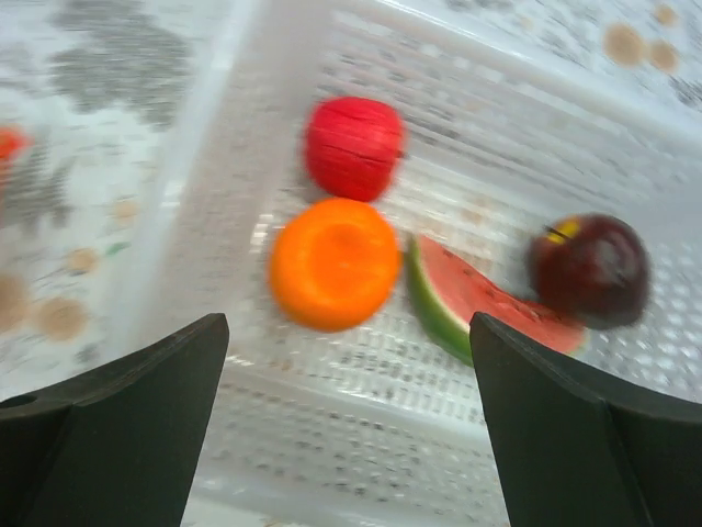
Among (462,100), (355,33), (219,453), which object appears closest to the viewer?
(355,33)

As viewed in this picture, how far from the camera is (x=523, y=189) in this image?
1.089 feet

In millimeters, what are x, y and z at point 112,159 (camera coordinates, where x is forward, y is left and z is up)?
(291, 163, 74)

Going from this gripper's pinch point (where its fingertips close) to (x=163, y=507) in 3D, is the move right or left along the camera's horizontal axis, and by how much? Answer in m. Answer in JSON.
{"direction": "left", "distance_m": 0.043}

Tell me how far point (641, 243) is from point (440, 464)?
0.675ft

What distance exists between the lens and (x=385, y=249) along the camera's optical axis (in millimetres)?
258

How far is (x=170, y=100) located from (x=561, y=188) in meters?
0.293

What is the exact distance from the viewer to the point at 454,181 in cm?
32.8

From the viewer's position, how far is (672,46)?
383 mm

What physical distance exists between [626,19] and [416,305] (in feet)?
1.057

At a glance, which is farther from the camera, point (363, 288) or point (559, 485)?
point (363, 288)

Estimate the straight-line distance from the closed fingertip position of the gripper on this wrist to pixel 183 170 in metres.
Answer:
0.114

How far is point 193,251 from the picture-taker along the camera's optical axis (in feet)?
0.780

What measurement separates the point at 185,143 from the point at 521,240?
0.252 metres

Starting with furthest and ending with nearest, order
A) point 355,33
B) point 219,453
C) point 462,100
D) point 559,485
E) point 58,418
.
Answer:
point 219,453 → point 462,100 → point 355,33 → point 559,485 → point 58,418

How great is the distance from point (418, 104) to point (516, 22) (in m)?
0.156

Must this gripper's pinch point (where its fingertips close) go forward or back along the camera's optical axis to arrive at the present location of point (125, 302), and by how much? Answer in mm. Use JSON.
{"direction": "forward", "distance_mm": 48}

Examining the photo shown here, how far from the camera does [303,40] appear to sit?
0.811 feet

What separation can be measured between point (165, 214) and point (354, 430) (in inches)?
7.73

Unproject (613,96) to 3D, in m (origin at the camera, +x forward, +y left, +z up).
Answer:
(0.244, -0.150, 0.099)

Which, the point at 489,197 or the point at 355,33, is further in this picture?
the point at 489,197

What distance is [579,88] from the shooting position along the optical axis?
0.790 feet

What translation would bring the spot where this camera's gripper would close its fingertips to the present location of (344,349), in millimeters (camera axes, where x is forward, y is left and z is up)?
(158, 3, -39)

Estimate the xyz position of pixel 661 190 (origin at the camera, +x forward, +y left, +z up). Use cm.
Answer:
(29.4, -21.5, 5.4)

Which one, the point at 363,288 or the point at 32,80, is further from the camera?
the point at 32,80

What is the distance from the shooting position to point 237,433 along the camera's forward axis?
0.292m

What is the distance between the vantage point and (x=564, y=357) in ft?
0.339
